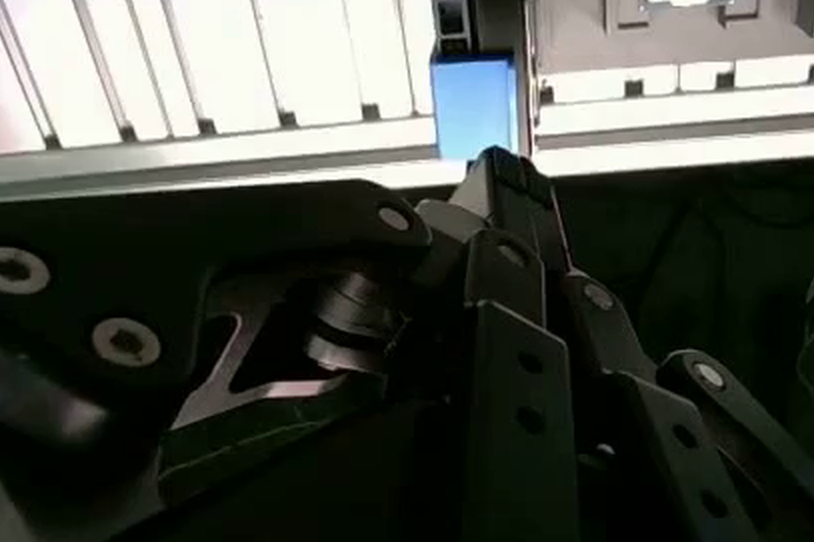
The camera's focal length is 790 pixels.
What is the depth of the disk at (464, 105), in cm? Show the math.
Real span ≈ 2.0 cm
Endpoints: (435, 106), (517, 104)
Apparent span = sqrt((517 - 435)^2 + (106 - 104)^2) = 82 px
Distance from the camera = focal length * real span / apparent span = 790 * 2.0 / 82 = 19.3 cm
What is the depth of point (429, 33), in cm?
34.5
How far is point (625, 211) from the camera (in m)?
1.31
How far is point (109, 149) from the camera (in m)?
0.38
